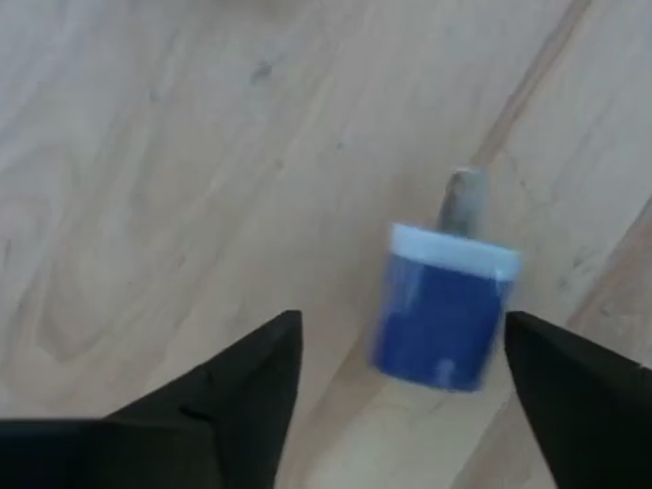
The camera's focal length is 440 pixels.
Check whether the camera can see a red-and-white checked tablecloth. Nope.
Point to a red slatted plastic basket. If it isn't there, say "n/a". n/a
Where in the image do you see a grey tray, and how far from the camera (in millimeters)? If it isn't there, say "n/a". n/a
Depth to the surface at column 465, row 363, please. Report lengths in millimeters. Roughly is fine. 89 mm.
